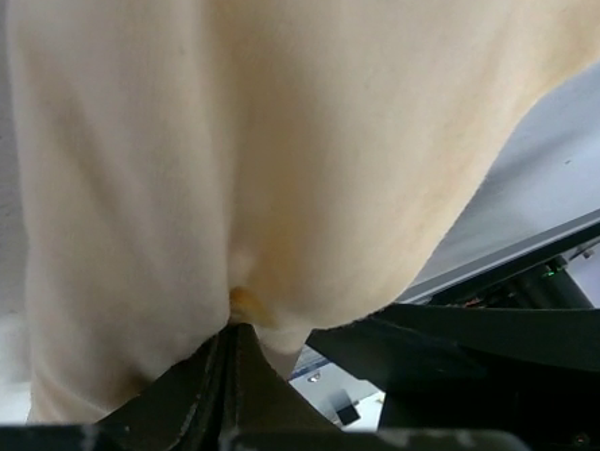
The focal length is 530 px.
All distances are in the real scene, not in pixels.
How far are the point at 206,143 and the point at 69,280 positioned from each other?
0.04 metres

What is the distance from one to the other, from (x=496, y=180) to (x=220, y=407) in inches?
6.13

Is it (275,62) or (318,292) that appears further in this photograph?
(318,292)

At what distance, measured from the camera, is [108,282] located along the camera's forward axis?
0.314 ft

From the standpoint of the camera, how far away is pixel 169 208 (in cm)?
8.6

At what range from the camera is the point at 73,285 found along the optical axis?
0.10 m

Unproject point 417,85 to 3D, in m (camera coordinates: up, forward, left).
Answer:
(0.026, 0.105, -0.022)

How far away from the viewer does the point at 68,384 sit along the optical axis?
12.0 centimetres

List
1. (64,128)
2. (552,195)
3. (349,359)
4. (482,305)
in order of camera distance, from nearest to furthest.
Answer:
(64,128) → (349,359) → (552,195) → (482,305)

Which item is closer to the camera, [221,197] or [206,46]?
[206,46]

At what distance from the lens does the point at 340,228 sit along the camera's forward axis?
115 millimetres

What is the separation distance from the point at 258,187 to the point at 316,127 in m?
0.02

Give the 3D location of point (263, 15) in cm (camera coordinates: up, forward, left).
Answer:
(2.8, 7.3, 0.5)

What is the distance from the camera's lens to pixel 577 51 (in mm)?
129

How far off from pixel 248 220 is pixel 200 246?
15 millimetres

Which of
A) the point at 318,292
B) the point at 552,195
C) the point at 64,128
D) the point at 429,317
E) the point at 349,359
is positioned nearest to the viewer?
the point at 64,128

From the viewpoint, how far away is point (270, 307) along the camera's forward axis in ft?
0.42

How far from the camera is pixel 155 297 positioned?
101mm

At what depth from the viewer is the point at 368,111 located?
0.10m

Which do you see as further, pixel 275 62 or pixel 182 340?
pixel 182 340

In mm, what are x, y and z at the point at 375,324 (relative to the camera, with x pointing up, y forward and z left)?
(-30, 159, -22)

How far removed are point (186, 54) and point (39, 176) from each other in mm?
29
